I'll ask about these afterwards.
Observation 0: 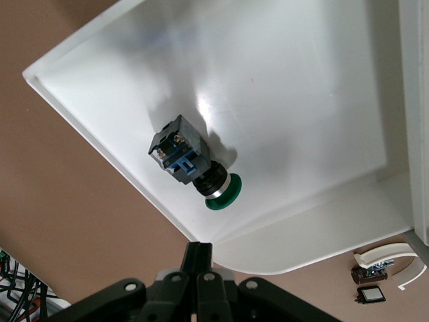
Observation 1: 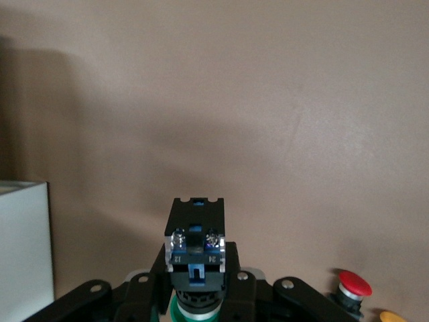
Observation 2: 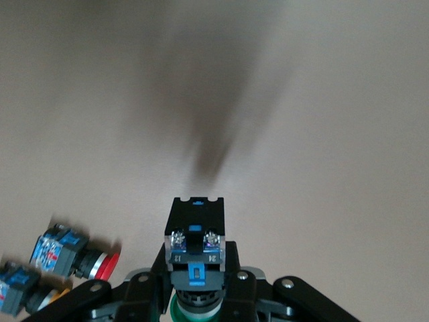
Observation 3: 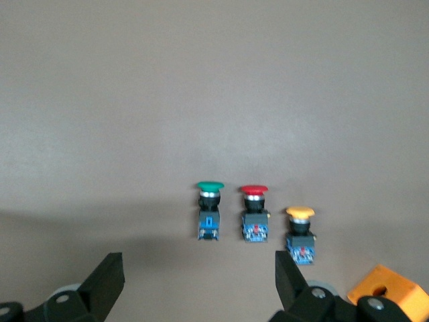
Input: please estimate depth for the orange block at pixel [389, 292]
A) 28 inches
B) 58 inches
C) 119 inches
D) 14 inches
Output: D
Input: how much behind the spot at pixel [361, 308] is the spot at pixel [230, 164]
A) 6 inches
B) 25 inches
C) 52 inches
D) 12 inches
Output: D
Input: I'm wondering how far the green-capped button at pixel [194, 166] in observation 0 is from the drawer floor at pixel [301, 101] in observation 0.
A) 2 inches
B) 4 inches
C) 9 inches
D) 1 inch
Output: B
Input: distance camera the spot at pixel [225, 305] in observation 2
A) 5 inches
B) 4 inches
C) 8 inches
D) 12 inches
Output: B
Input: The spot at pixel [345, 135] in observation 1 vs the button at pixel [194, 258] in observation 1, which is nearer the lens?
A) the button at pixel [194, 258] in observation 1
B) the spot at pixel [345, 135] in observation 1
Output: A
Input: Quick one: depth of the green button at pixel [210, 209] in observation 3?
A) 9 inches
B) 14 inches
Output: B
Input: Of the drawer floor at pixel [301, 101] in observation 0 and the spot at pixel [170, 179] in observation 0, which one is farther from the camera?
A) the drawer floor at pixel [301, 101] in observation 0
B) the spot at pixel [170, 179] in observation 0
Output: B
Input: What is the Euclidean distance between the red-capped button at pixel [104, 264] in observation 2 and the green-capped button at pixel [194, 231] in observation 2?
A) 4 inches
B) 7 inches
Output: B
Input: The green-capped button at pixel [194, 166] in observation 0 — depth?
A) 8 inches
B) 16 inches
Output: A
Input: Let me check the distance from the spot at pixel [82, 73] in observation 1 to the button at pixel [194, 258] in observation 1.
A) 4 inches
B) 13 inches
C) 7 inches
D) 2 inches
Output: B
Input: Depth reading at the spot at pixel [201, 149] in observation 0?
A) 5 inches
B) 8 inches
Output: B
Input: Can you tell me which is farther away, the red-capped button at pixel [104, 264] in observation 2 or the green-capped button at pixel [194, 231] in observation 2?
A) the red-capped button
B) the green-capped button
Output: A
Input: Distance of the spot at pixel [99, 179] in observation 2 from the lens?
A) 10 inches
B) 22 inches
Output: A
